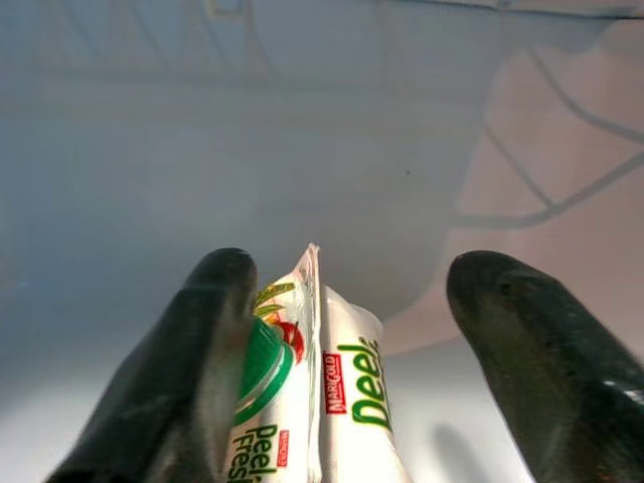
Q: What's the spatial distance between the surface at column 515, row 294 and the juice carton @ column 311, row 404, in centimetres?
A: approx. 5.2 centimeters
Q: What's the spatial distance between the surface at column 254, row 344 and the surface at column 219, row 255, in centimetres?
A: approx. 2.6 centimeters
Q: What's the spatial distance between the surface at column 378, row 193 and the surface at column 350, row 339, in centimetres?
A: approx. 13.3 centimeters
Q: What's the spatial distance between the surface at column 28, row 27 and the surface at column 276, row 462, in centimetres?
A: approx. 20.9 centimeters
